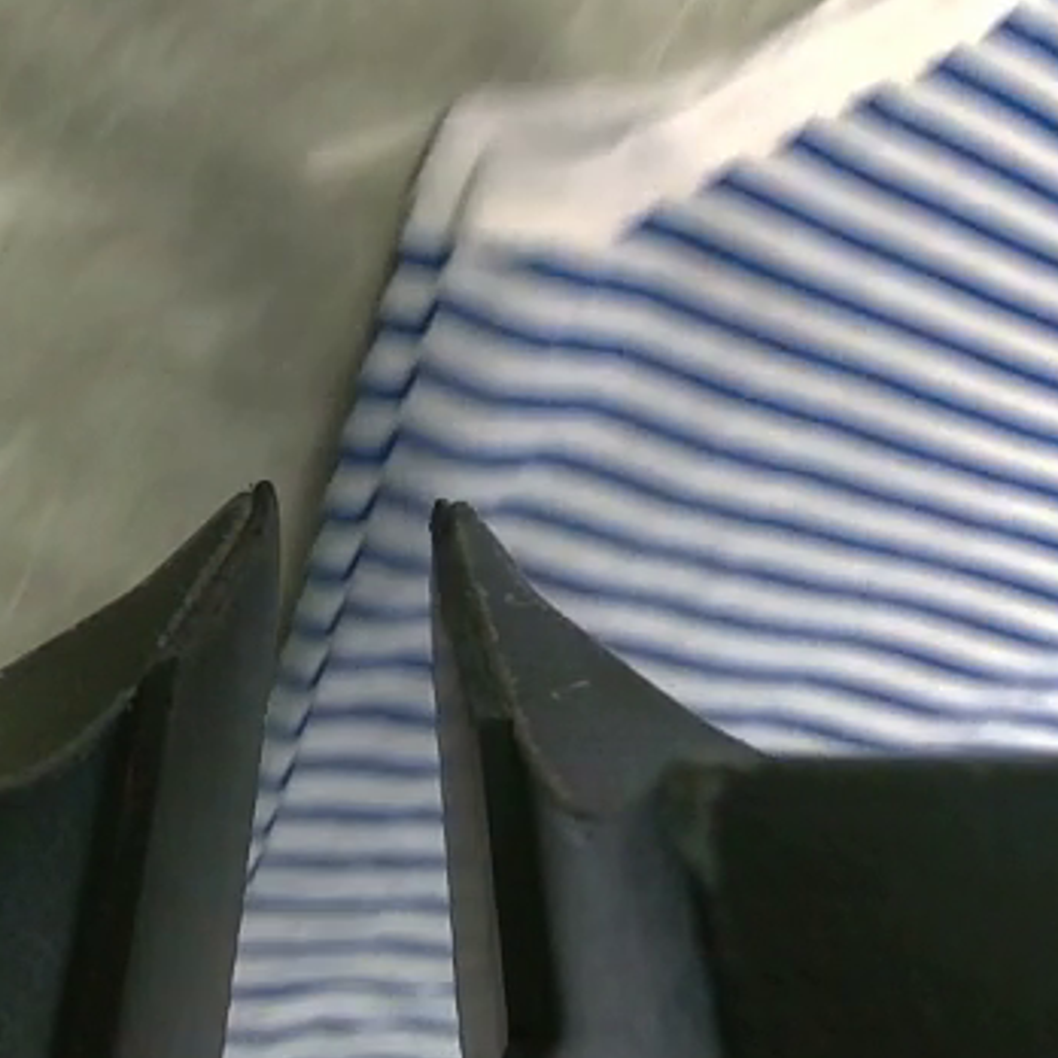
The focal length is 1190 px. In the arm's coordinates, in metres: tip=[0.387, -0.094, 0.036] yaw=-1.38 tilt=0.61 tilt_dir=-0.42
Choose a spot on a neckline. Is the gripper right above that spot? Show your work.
Neckline: pixel (548, 193)
Where the gripper would land: (300, 448)
Error right in the image ≈ 0.036 m
Error up in the image ≈ 0.034 m
Image right, in the arm's axes = (cos(yaw), sin(yaw)) = (cos(-1.38), sin(-1.38)) = (0.190, -0.982)
Image up, in the arm's axes = (-sin(yaw), cos(yaw)) = (0.982, 0.190)
Move = error right * image right + error up * image up = 0.036 * (0.190, -0.982) + 0.034 * (0.982, 0.190) = (0.040, -0.029) m
Target = tip + move = (0.387, -0.094) + (0.040, -0.029) = (0.427, -0.123) m
Length of the move = sqrt(0.040^2 + (-0.029)^2) = 0.049 m
Lined up (within 0.02 m)? 0.049 >= 0.02, so no
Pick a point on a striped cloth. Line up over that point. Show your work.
Striped cloth: pixel (867, 433)
Where the gripper would land: (300, 448)
Error right in the image ≈ 0.099 m
Error up in the image ≈ -0.013 m
Image right, in the arm's axes = (cos(yaw), sin(yaw)) = (cos(-1.38), sin(-1.38)) = (0.190, -0.982)
Image up, in the arm's axes = (-sin(yaw), cos(yaw)) = (0.982, 0.190)
Move = error right * image right + error up * image up = 0.099 * (0.190, -0.982) + (-0.013) * (0.982, 0.190) = (0.006, -0.100) m
Target = tip + move = (0.387, -0.094) + (0.006, -0.100) = (0.393, -0.194) m
Length of the move = sqrt(0.006^2 + (-0.100)^2) = 0.100 m
Already lined up (within 0.02 m)? 0.100 >= 0.02, so no
